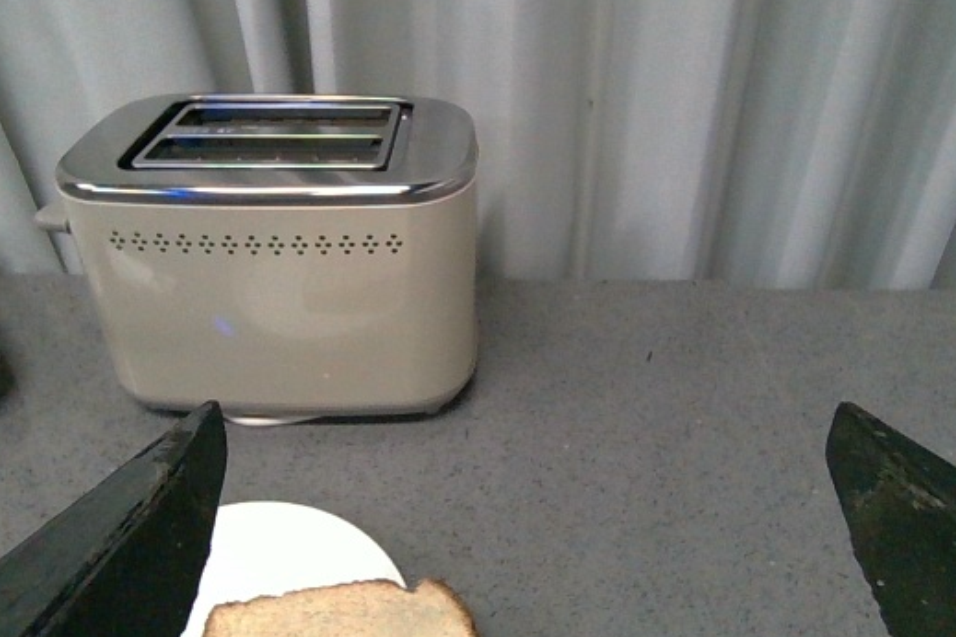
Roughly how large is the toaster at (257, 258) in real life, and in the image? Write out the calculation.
Real size ≈ 23.4 cm
Edges: (81, 258), (474, 258)
Apparent size = 474 - 81 = 393 px
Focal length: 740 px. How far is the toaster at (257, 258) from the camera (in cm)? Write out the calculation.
Distance from the camera = focal length · real size / apparent size = 740 · 23.4 / 393 = 44.1 cm
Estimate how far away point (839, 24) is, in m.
0.55
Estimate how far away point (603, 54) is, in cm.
60.5
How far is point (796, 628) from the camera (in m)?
0.37
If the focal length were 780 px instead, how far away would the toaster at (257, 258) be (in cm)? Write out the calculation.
Distance from the camera = focal length · real size / apparent size = 780 · 23.4 / 393 = 46.4 cm
